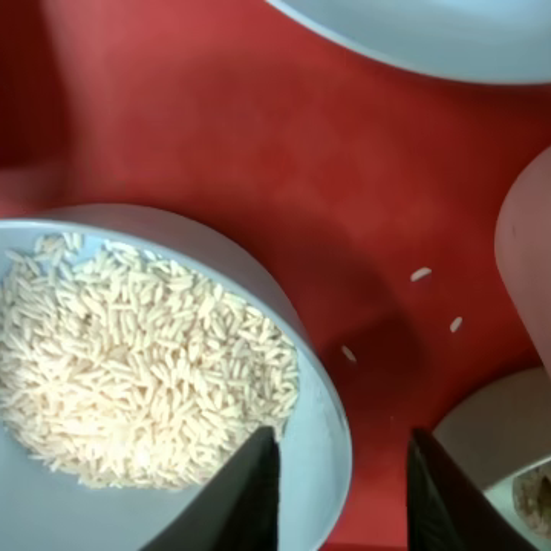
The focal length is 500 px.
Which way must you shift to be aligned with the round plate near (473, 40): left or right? Confirmed: right.
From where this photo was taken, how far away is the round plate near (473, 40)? The round plate near (473, 40) sits about 115 millimetres away.
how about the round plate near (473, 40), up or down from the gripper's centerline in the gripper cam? Direction: up.
